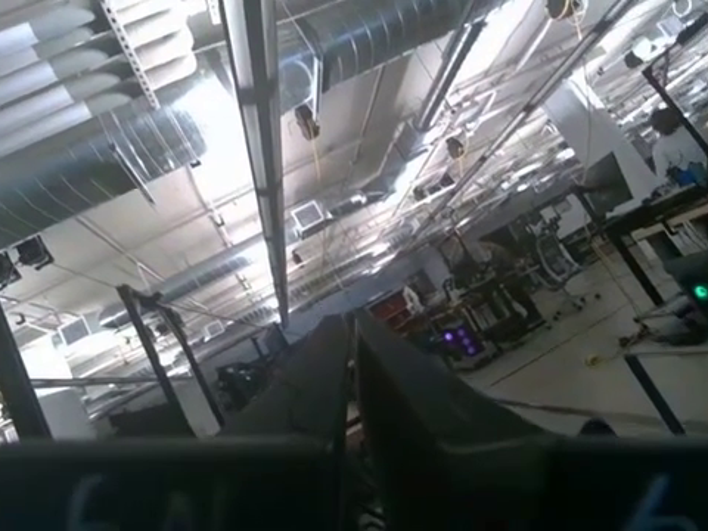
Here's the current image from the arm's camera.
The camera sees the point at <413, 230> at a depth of 4.83 meters.
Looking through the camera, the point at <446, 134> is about 4.50 meters away.
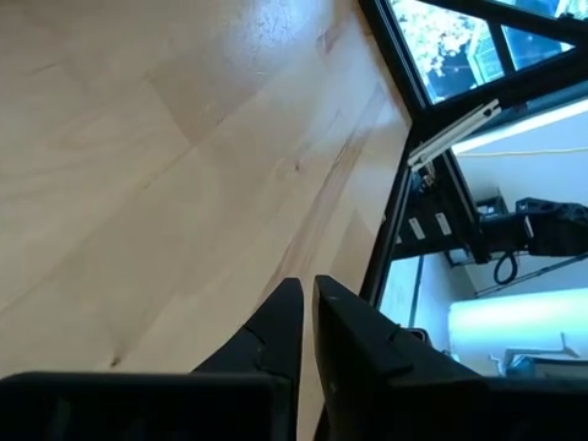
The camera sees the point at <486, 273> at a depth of 3.70 meters.
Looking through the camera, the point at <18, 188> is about 0.14 meters away.
